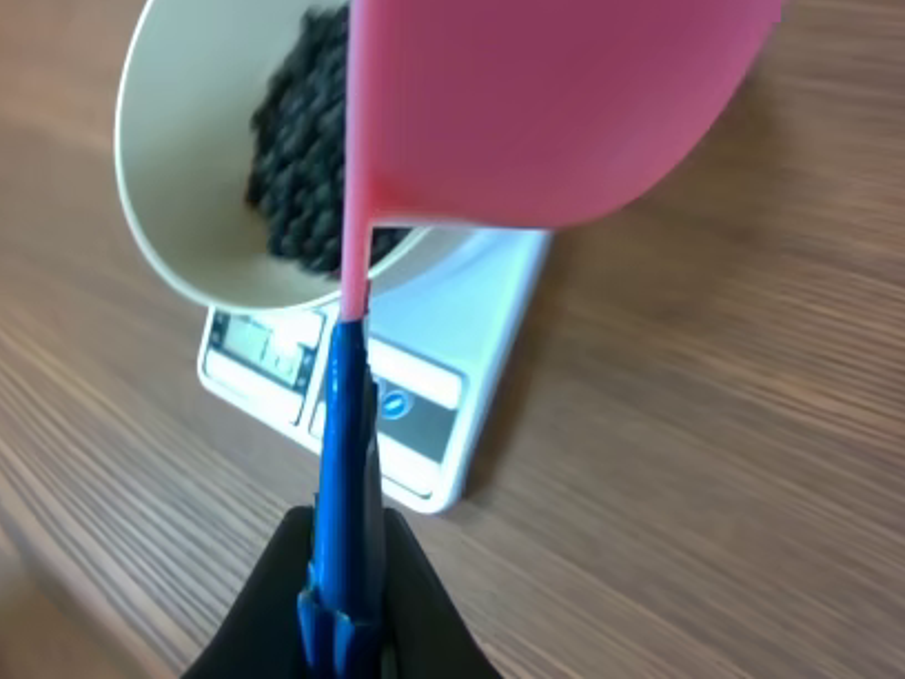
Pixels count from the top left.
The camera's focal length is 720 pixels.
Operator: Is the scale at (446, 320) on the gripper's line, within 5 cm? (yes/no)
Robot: no
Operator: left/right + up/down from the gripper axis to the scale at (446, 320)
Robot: 3.8 cm right, then 6.3 cm down
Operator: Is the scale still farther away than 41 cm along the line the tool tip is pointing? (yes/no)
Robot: no
